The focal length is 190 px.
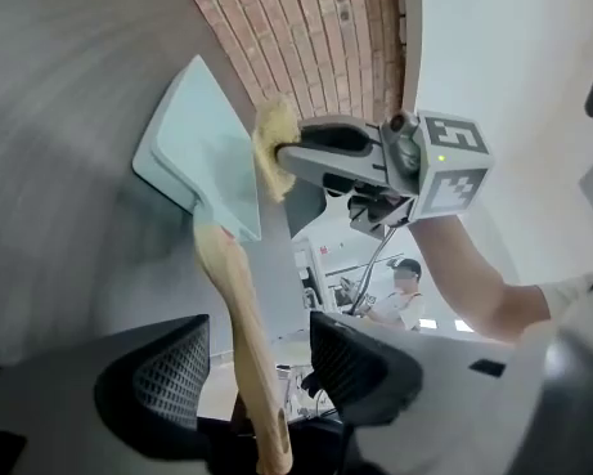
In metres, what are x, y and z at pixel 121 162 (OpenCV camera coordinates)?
(-0.110, -0.047, 0.088)

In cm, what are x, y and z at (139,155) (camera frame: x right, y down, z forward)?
(-10.1, -5.4, 9.4)

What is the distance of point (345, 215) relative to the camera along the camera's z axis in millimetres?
1370

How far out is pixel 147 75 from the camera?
0.374 ft

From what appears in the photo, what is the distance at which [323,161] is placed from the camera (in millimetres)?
160

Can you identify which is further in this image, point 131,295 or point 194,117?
point 194,117

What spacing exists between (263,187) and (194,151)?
30.6 cm

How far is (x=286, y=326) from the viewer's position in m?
0.37

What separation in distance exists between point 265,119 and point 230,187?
96mm

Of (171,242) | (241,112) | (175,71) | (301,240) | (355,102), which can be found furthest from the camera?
(301,240)

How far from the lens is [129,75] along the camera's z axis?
0.301ft

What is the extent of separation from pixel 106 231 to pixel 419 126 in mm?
243

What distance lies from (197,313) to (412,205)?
20.0 cm

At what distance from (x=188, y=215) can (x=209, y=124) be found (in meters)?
0.14

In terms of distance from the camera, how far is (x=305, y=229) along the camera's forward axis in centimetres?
138.9

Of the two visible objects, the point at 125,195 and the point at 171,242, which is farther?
the point at 171,242

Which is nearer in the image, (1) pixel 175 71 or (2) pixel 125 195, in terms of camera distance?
(2) pixel 125 195

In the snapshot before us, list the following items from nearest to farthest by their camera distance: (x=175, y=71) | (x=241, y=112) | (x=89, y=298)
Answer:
(x=89, y=298)
(x=175, y=71)
(x=241, y=112)

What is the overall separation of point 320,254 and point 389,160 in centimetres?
170.8

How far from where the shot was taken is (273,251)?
41.6 centimetres

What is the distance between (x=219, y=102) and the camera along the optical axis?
0.23 m

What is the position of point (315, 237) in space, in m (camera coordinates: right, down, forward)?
(0.150, 0.001, 1.524)

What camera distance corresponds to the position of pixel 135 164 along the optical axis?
9.6cm
